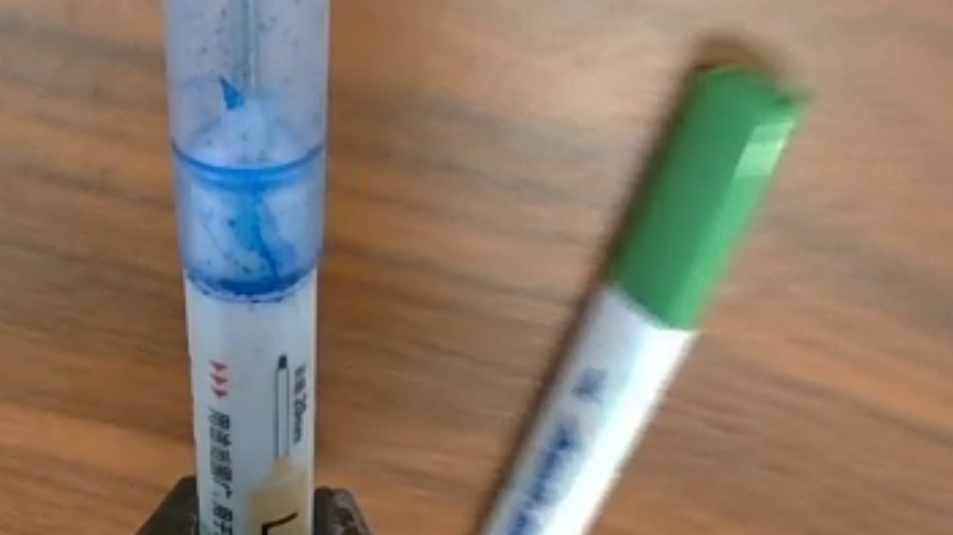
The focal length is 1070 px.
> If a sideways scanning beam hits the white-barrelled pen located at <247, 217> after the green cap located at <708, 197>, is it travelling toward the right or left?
left
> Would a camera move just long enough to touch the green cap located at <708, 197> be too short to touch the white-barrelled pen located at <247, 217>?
no
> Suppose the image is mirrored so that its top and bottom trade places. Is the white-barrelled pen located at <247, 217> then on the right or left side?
left
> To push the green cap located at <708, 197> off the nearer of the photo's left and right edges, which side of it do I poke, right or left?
left
